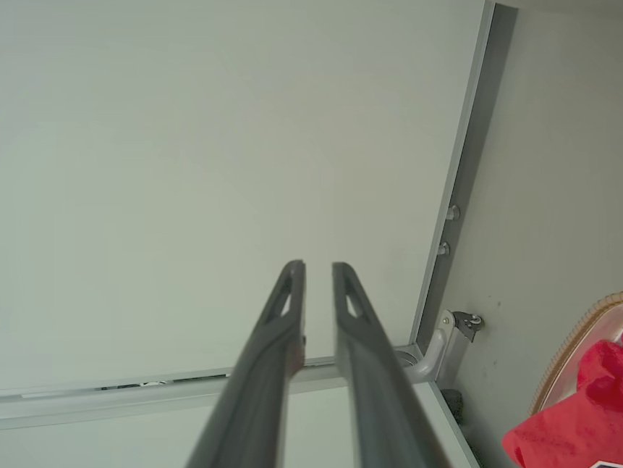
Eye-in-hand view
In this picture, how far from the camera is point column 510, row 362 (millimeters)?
696 mm.
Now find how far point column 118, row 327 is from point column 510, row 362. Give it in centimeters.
84.3 cm.
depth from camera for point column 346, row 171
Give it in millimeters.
708 mm.
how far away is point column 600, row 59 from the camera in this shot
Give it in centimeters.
48.0 cm.
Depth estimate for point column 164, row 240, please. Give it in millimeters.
714 mm.
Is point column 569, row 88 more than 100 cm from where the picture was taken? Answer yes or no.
No.
